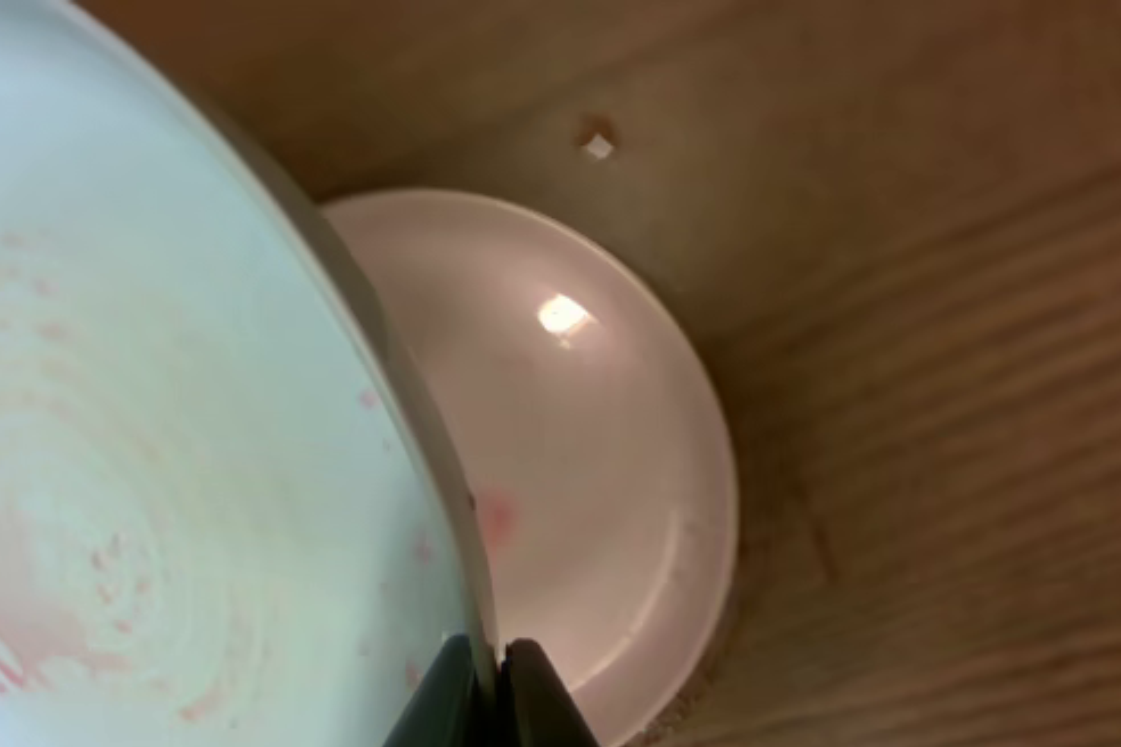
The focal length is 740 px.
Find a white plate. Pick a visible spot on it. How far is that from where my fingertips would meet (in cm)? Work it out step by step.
Where the fingertips would meet: pixel (488, 678), depth ~ 9.5 cm
White plate: pixel (559, 367), depth ~ 22.8 cm
Forward = object depth - fingertip depth = 22.8 - 9.5 = 13.3 cm
Right of the fingertips ~ 2.1 cm
Down from the fingertips ~ -4.7 cm
Total distance = sqrt(forward**2 + right**2 + down**2) = sqrt(13.3**2 + 2.1**2 + (-4.7)**2) = 14.3 cm
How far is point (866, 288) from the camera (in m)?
0.212
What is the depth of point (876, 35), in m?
0.204
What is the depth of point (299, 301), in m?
0.108
